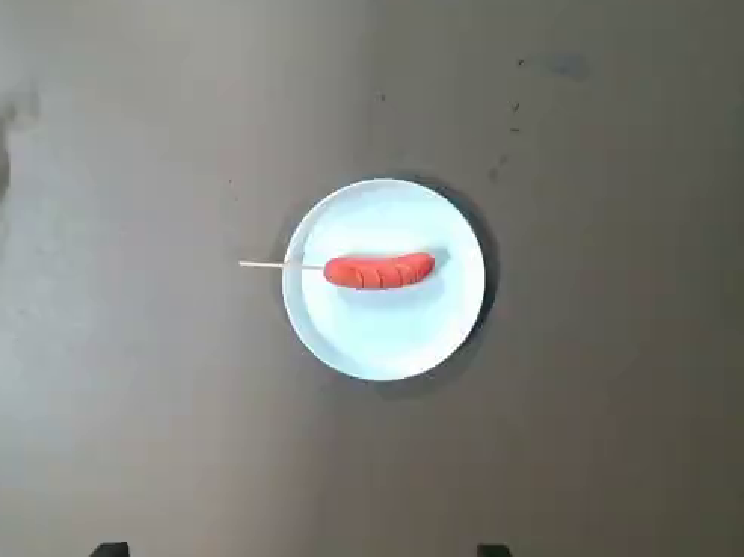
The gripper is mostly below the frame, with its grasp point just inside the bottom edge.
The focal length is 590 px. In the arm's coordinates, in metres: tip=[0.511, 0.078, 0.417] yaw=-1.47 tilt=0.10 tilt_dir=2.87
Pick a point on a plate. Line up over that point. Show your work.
Plate: pixel (382, 337)
Going straight down, the gripper lands at: (348, 312)
Error right in the picture ≈ 0.032 m
Error up in the picture ≈ -0.024 m
Picture right, in the arm's axes = (cos(yaw), sin(yaw)) = (cos(-1.47), sin(-1.47)) = (0.101, -0.995)
Picture up, in the arm's axes = (-sin(yaw), cos(yaw)) = (0.995, 0.101)
Move = error right * picture right + error up * picture up = 0.032 * (0.101, -0.995) + (-0.024) * (0.995, 0.101) = (-0.021, -0.034) m
Goal = tip + move = (0.511, 0.078) + (-0.021, -0.034) = (0.490, 0.044) m
Length of the move = sqrt((-0.021)^2 + (-0.034)^2) = 0.040 m
Lined up before moving (within 0.02 m)? 0.040 >= 0.02, so no
